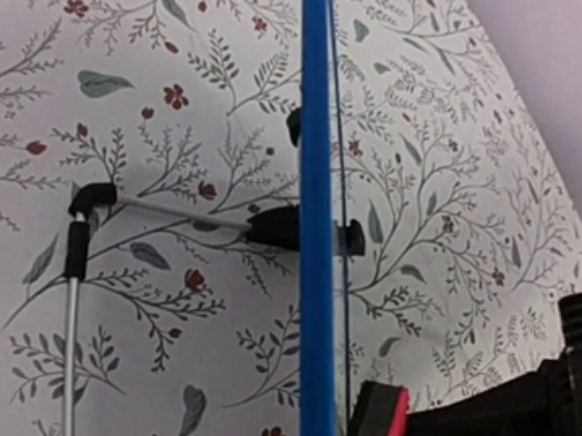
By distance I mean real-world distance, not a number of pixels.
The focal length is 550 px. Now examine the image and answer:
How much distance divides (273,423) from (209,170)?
14.3 centimetres

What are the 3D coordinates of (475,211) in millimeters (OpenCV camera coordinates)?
(165, -7, 476)

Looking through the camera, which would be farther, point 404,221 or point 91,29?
point 404,221

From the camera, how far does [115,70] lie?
29.5cm

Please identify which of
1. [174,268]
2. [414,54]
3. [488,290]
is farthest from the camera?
[414,54]

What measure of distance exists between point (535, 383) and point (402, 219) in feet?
0.647

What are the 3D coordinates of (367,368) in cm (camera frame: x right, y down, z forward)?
(4.7, 9.3, 33.0)

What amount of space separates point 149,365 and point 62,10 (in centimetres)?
20.3

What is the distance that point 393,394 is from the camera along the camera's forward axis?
8.55 inches

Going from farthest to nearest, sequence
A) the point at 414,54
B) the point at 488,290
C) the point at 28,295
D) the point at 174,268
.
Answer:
the point at 414,54 > the point at 488,290 > the point at 174,268 > the point at 28,295

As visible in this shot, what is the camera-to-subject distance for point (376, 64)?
46.1 centimetres

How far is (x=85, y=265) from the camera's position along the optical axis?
0.244 m

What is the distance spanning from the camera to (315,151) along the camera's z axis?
0.334 feet

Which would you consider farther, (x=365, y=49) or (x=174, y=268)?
(x=365, y=49)

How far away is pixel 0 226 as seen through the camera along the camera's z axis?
0.746 feet

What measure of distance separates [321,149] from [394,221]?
0.303 m

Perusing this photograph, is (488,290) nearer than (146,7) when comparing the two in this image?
No

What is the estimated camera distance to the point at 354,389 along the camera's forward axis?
316 mm

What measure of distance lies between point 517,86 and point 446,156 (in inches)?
11.95

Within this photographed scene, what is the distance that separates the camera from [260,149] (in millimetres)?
340

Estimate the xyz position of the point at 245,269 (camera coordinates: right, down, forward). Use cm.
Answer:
(-2.5, 2.8, 30.1)

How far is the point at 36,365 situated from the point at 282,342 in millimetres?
135

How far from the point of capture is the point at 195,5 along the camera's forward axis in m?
0.352
